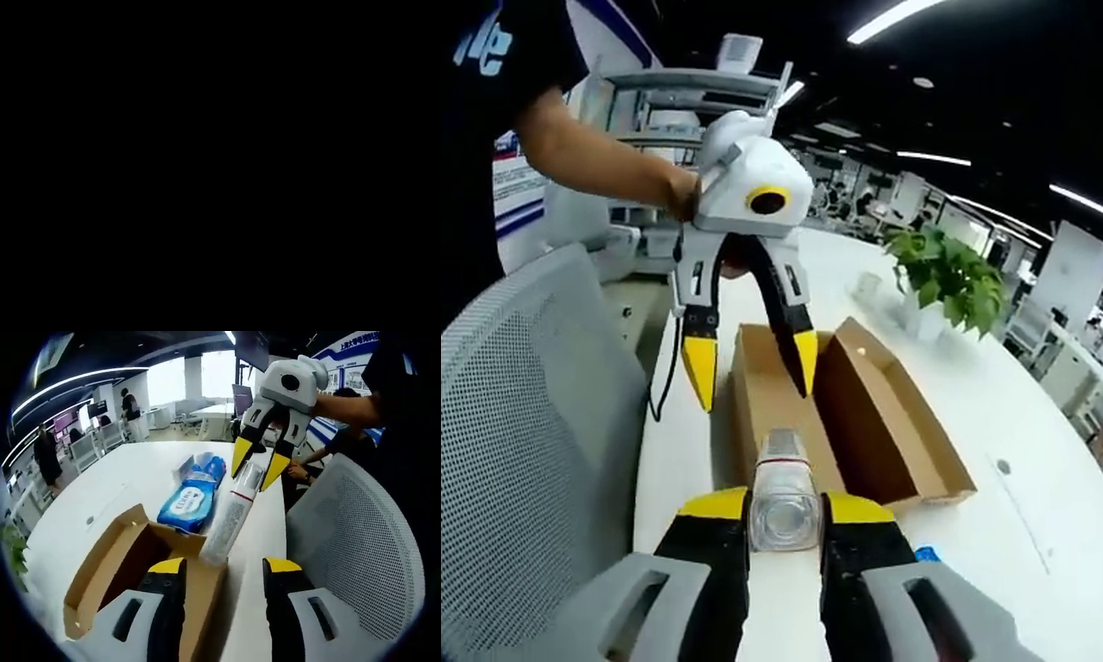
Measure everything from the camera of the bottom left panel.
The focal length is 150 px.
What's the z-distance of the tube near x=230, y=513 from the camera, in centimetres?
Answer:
14.4 centimetres
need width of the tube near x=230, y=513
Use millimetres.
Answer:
22 millimetres
